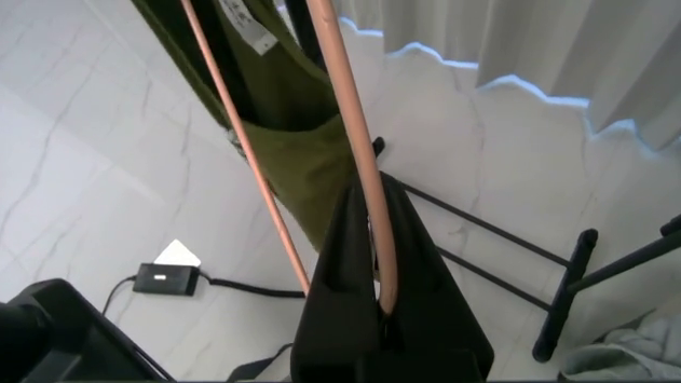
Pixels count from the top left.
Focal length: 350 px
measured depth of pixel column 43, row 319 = 0.40 meters
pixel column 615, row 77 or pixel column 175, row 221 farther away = pixel column 175, row 221
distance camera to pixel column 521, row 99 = 1.27 meters
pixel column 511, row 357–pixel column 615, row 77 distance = 0.87 meters
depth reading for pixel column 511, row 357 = 0.92 meters
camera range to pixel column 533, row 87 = 1.26 meters
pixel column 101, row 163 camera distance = 1.47 meters
